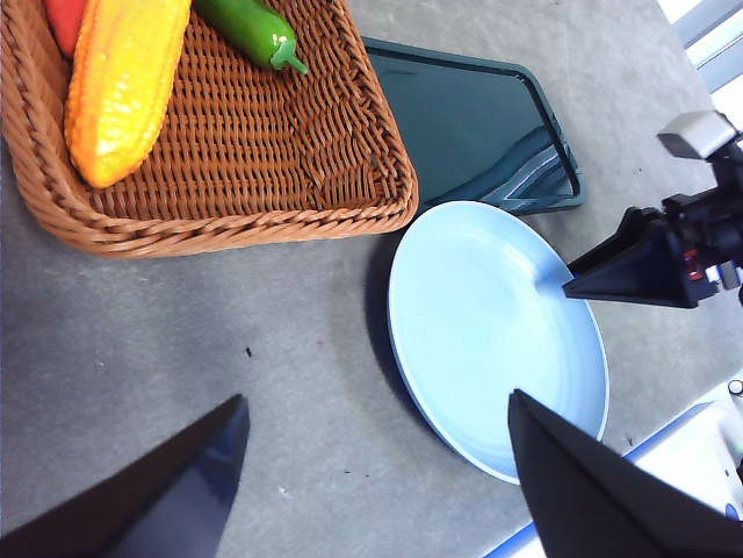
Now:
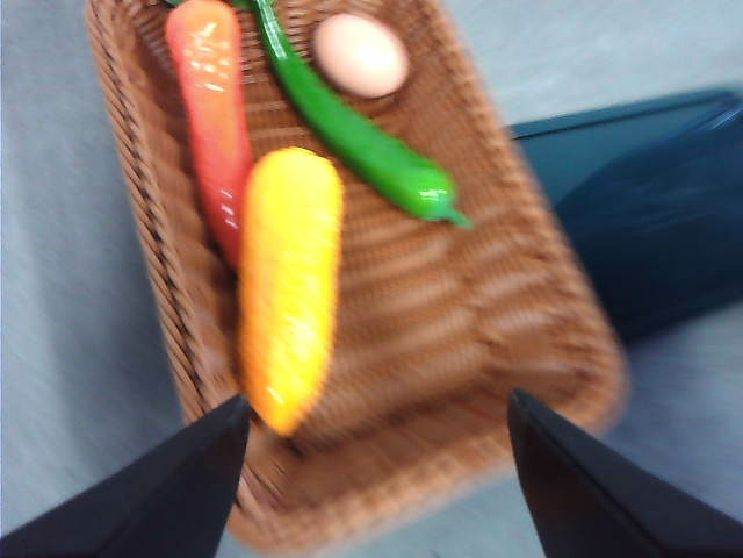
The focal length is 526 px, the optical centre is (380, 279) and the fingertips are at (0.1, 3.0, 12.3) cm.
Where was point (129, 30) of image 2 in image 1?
out of view
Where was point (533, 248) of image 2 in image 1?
[359, 98]
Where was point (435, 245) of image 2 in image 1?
[276, 98]
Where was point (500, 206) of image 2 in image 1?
[336, 64]
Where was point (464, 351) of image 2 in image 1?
[290, 188]
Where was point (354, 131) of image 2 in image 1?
out of view
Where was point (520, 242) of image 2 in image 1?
[349, 93]
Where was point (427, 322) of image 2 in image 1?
[259, 159]
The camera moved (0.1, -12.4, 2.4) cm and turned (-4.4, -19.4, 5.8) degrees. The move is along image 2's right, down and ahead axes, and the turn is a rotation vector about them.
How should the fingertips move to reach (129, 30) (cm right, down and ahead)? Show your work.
In image 1: out of view, so can't triangulate
Depth ≈ 28.0 cm
Right of the camera = (x - centre x) · depth / focal length = (129 - 380) · 28.0 / 526 = -13.4 cm
Down from the camera = (y - centre y) · depth / focal length = (30 - 279) · 28.0 / 526 = -13.3 cm
From the fingertips = (right, down, depth) - fingertips = (-13.4, -13.3, 28.0) - (0.1, 3.0, 12.3) = (-13.5, -16.3, 15.7) cm
If I closed now, would that point be between the fingertips? no
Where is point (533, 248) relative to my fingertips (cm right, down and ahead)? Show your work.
In image 1: (359, 98)
Lens distortion: small
Corrected for the turn = (359, 98) rotated by (4.4, 19.4, -5.8) degrees = (522, 37)
Shift in y = 37 - 248 = -211 px
Pixels from centre = 37 - 279 = -242 px
Depth = (focal length · move down - pixels from centre · move ahead) / shift = (526 · (-12.4) - (-242) · 2.4) / (-211) = (-6522.4 - (-580.8)) / (-211) = -5941.6 / (-211) = 28.2 cm
Right of the camera = (x - centre x) · depth / focal length = (533 - 380) · 28.2 / 526 = 8.2 cm
Down from the camera = (y - centre y) · depth / focal length = (248 - 279) · 28.2 / 526 = -1.7 cm
From the fingertips = (right, down, depth) - fingertips = (8.2, -1.7, 28.2) - (0.1, 3.0, 12.3) = (8.1, -4.7, 15.9) cm
If I closed now, would that point be between the fingertips? no
